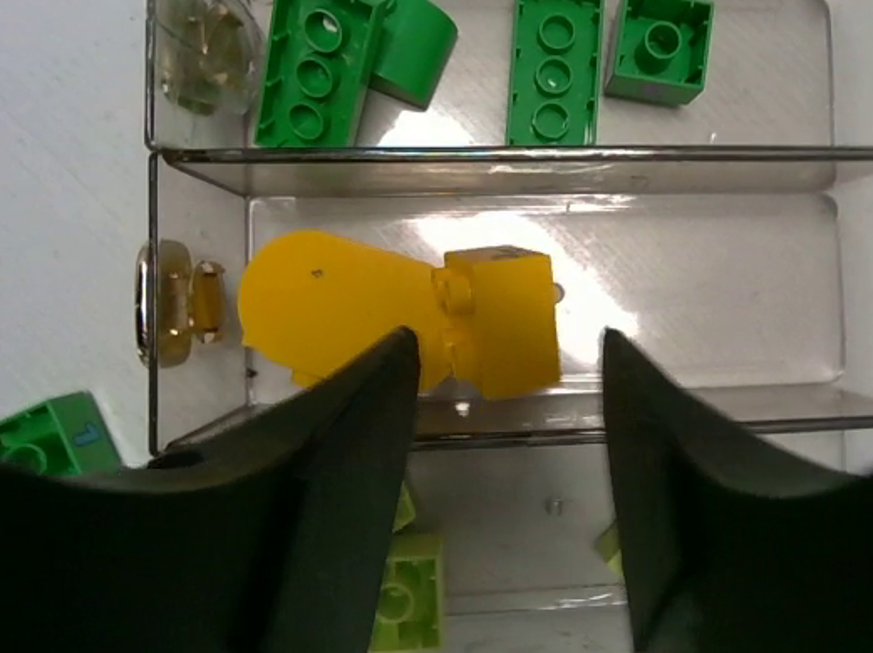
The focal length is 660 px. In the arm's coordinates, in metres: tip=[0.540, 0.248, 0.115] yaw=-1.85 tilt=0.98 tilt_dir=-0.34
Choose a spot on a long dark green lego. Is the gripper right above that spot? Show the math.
Long dark green lego: at (557, 19)
Spot straight below the gripper: (503, 342)
Gap right in the image: about 0.019 m
Gap up in the image: about 0.115 m
Image right, in the arm's axes = (cos(yaw), sin(yaw)) = (cos(-1.85), sin(-1.85)) = (-0.276, -0.961)
Image up, in the arm's axes = (-sin(yaw), cos(yaw)) = (0.961, -0.276)
Move = gap right * image right + gap up * image up = 0.019 * (-0.276, -0.961) + 0.115 * (0.961, -0.276) = (0.105, -0.050) m
Target = tip + move = (0.540, 0.248) + (0.105, -0.050) = (0.645, 0.198) m
Distance to move = sqrt(0.105^2 + (-0.050)^2) = 0.116 m
Lined up (within 0.02 m)? 0.116 >= 0.02, so no
